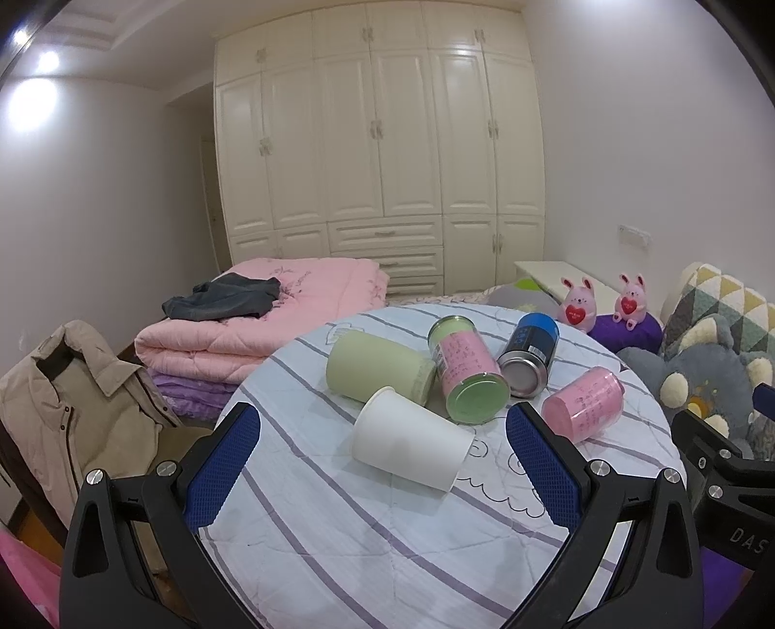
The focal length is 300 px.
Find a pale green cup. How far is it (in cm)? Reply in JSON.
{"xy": [364, 363], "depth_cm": 29.7}
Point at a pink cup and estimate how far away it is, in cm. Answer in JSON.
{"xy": [582, 409], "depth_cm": 20.8}
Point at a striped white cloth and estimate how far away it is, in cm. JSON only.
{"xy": [318, 538], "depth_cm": 17.3}
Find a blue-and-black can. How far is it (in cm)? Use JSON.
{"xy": [526, 359], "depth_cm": 28.5}
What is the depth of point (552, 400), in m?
0.234
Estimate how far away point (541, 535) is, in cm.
15.3
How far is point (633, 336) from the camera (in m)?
0.624
